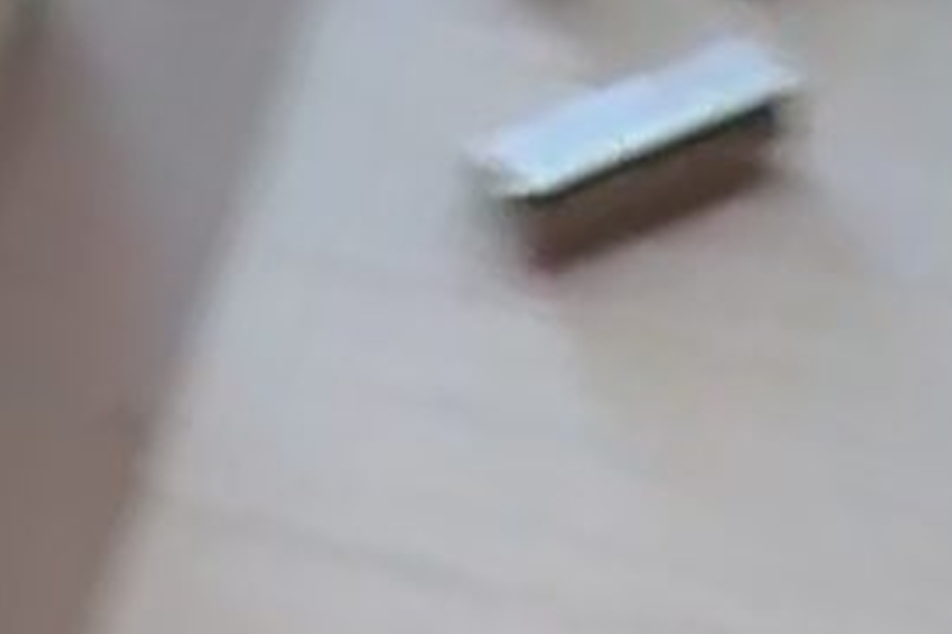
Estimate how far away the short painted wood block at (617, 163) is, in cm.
68.7
